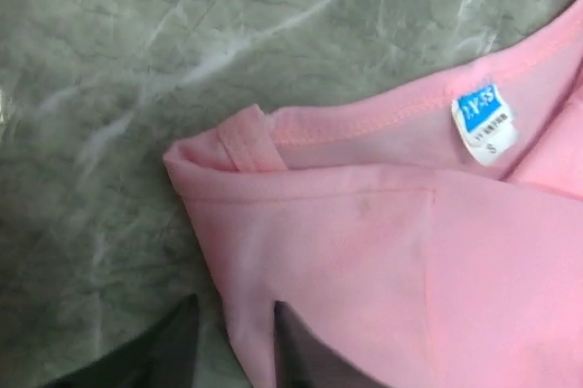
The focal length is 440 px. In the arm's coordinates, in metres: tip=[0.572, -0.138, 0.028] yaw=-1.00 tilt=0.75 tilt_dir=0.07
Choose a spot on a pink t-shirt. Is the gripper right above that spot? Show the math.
Pink t-shirt: at (449, 273)
Spot straight below the gripper: (226, 300)
Offset right in the image ≈ 0.106 m
Offset up in the image ≈ 0.000 m
Image right, in the arm's axes = (cos(yaw), sin(yaw)) = (cos(-1.00), sin(-1.00)) = (0.540, -0.841)
Image up, in the arm's axes = (-sin(yaw), cos(yaw)) = (0.841, 0.540)
Move = offset right · image right + offset up · image up = 0.106 · (0.540, -0.841) + 0.000 · (0.841, 0.540) = (0.057, -0.089) m
Target = tip + move = (0.572, -0.138) + (0.057, -0.089) = (0.629, -0.227) m
Distance to move = √(0.057² + (-0.089)²) = 0.106 m
Lined up (within 0.02 m)? 0.106 ≥ 0.02, so no
